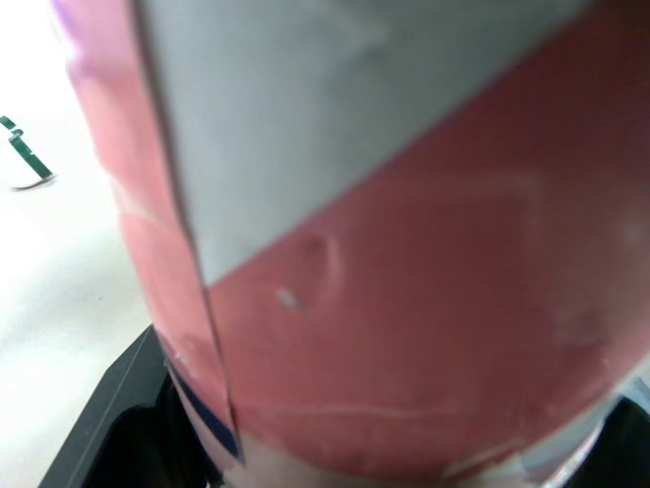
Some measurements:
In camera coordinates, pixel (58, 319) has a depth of 15 cm.
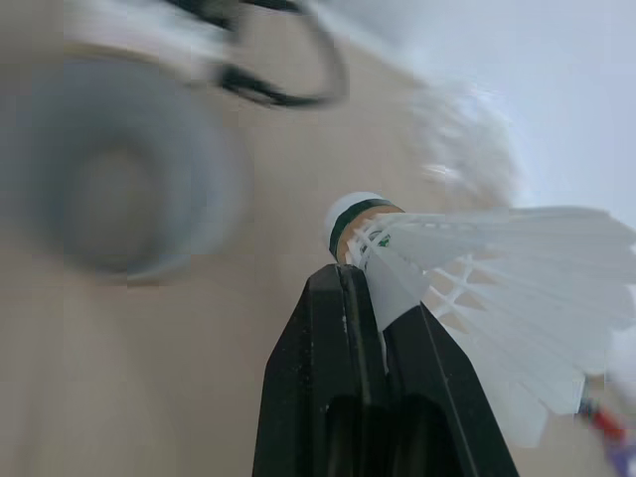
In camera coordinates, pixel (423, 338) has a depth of 6 cm.
